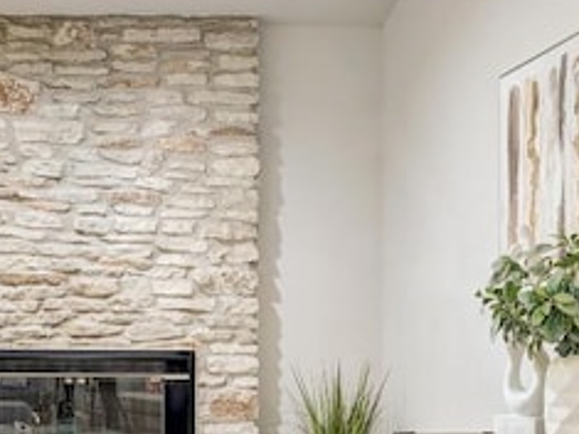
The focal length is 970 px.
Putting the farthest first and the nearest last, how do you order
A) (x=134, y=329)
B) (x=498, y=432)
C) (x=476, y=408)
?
(x=134, y=329) > (x=476, y=408) > (x=498, y=432)

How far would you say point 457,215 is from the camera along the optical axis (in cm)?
381

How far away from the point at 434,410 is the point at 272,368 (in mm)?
925

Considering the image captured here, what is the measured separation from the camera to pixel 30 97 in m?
4.39

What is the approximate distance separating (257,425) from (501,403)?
4.81ft

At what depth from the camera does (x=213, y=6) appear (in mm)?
4507

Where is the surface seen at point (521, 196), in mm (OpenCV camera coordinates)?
(683, -52, 3191)

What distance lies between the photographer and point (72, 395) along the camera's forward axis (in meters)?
4.23

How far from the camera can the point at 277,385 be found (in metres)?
4.60

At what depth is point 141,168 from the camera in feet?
14.6

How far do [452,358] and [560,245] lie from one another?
3.87 ft

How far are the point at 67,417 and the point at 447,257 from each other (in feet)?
5.75

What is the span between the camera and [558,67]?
3.00 metres

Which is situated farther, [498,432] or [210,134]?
[210,134]

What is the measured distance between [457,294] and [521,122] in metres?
0.80

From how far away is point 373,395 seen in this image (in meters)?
4.64

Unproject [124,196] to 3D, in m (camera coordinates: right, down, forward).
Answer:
(-0.75, -0.10, 4.42)

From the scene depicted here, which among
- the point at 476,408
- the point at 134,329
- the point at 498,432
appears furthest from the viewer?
the point at 134,329

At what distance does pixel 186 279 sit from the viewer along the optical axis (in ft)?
14.5

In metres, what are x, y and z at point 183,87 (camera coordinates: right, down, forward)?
(-0.49, -0.59, 4.53)

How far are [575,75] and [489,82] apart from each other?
0.68m

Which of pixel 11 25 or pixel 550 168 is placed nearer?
pixel 550 168

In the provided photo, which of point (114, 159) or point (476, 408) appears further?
point (114, 159)
